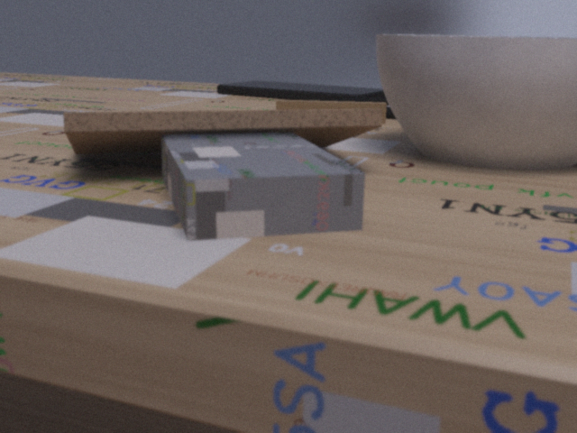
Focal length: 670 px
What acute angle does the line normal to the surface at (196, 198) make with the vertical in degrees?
90°
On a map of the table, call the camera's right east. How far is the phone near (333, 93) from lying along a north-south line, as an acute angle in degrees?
59°
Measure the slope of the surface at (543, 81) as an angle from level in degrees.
77°
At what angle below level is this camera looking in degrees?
16°
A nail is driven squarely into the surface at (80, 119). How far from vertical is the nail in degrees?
74°
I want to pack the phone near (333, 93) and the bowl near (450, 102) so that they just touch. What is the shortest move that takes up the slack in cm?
16.1 centimeters
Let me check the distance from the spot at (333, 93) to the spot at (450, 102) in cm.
26.7 centimeters
